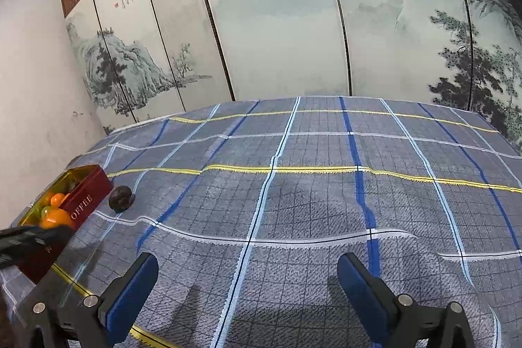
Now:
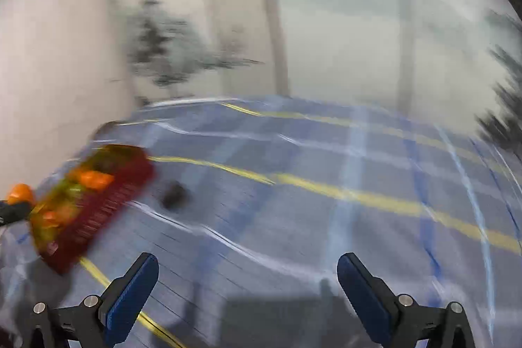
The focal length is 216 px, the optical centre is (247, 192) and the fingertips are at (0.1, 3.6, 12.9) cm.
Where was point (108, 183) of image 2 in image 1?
[71, 200]
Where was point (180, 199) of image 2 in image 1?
[124, 199]
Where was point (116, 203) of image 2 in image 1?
[78, 215]
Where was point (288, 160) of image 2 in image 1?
[220, 152]
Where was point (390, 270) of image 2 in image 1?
[320, 227]
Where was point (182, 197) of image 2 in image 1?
[126, 196]
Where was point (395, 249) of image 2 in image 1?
[325, 207]
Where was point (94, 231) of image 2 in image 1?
[61, 241]
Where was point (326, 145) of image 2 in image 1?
[260, 132]
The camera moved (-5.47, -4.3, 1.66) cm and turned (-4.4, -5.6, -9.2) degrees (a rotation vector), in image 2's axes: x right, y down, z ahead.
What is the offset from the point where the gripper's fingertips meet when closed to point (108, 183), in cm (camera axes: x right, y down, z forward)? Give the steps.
Same point in image 1: (71, 200)
Lens distortion: too large to triangulate
Depth ≈ 24.8 cm
Right of the camera ≈ -18.9 cm
Down from the camera ≈ -1.2 cm
From the fingertips = (right, down, depth) − fingertips = (-18.9, -1.2, 24.8) − (0.1, 3.6, 12.9) = (-19.0, -4.8, 11.9) cm
If I closed now, would that point be between the fingertips? no
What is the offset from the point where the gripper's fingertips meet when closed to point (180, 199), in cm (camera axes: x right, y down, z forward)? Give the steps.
Same point in image 1: (124, 199)
Lens distortion: large, but it mostly cancels out here
With the camera's turn undone = (124, 199) rotated by (4.4, 5.6, 9.2) degrees = (152, 165)
Disparity in y = 165 − 199 = -34 px
Pixels from centre = 165 − 192 = -27 px
Depth = (focal length × move down − pixels from centre × move ahead) / disparity = (216 × (-4.3) − (-27) × 1.66) / (-34) = (-928.8 − (-44.82)) / (-34) = -883.98 / (-34) = 26.0 cm
Right of the camera ≈ -8.3 cm
Down from the camera ≈ 1.0 cm
From the fingertips = (right, down, depth) − fingertips = (-8.3, 1.0, 26.0) − (0.1, 3.6, 12.9) = (-8.4, -2.6, 13.1) cm
If I closed now, would that point be between the fingertips? no
